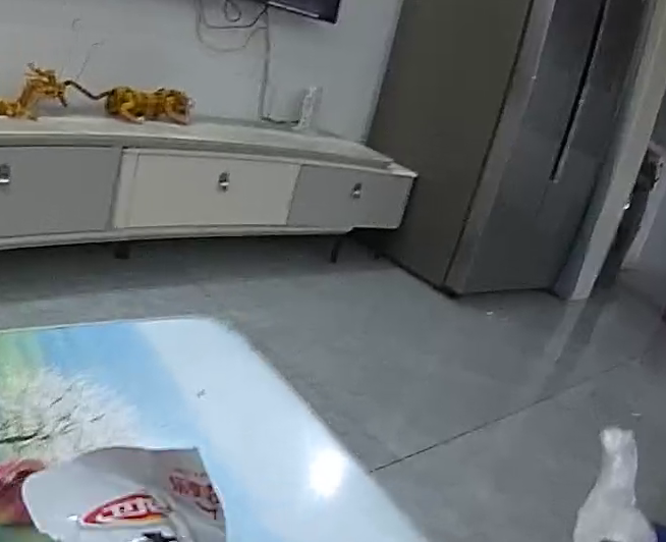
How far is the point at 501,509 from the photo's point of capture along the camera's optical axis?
121.4 centimetres

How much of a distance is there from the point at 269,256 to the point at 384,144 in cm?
71.0

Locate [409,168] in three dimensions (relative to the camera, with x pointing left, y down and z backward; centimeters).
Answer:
(-30.2, -39.5, -237.9)

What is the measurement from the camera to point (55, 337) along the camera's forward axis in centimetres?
44.6

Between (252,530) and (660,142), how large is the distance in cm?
394.9

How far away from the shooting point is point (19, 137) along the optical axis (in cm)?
127.0

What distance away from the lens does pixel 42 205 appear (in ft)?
4.542

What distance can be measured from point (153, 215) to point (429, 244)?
1.095 m

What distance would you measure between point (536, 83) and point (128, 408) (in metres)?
2.008

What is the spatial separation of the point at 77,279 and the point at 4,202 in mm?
315

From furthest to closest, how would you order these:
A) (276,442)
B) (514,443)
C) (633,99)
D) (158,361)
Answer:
(633,99)
(514,443)
(158,361)
(276,442)

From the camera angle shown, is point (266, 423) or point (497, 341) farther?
point (497, 341)

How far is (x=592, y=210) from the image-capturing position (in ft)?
9.233

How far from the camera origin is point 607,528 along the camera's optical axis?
0.207 m

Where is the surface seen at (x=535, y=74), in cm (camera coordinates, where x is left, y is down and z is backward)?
(-71.5, -69.1, -202.0)

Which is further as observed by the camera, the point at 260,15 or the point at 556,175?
the point at 556,175

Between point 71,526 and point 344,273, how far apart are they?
82.40 inches

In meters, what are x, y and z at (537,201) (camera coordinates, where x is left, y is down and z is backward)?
(-0.822, -0.303, -2.418)

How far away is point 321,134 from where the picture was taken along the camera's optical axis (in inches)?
90.23

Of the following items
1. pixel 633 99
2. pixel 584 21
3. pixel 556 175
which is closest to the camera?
pixel 584 21

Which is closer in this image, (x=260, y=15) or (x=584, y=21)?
(x=260, y=15)

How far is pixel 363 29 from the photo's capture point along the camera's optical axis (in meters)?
2.247

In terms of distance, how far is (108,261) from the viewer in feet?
5.549
